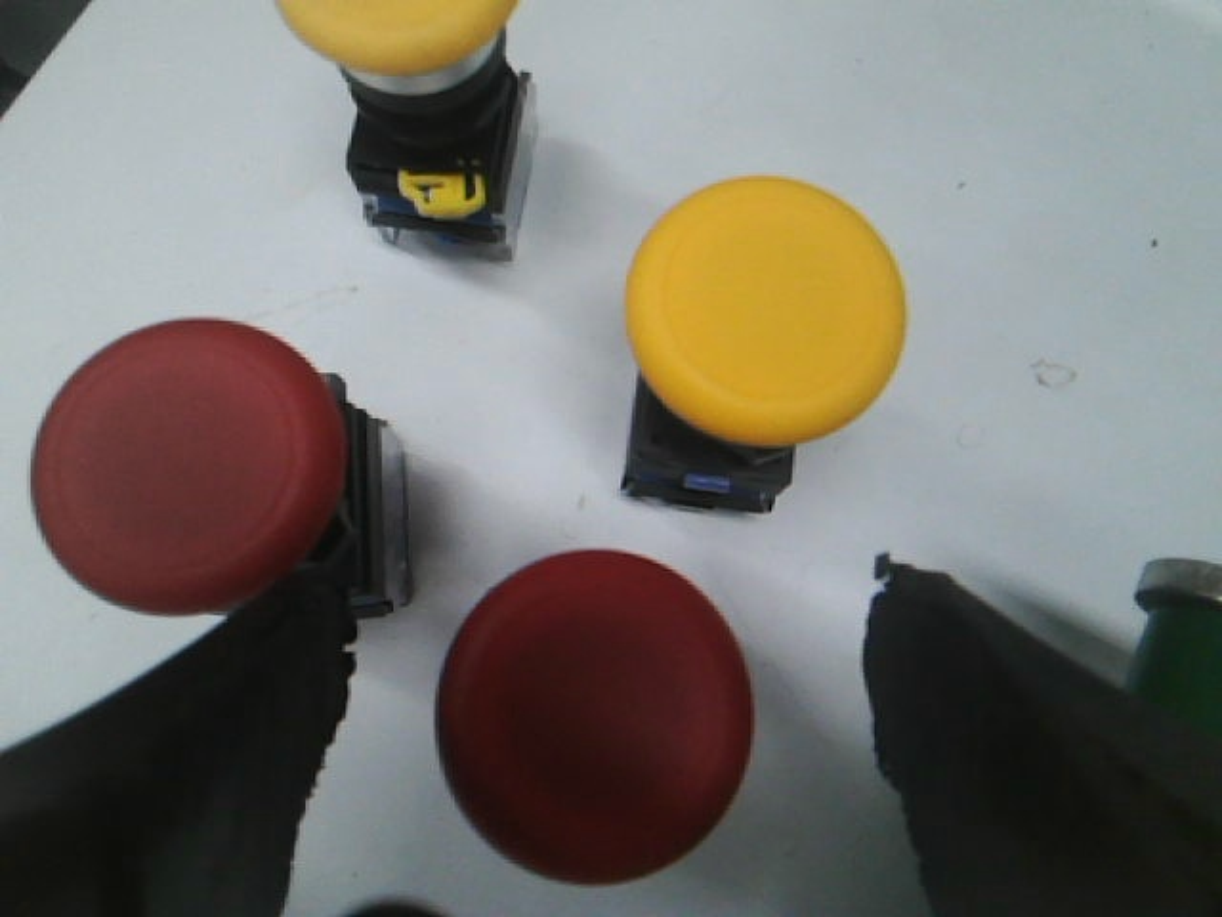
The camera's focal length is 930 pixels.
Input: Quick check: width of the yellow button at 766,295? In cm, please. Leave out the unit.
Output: 3.7
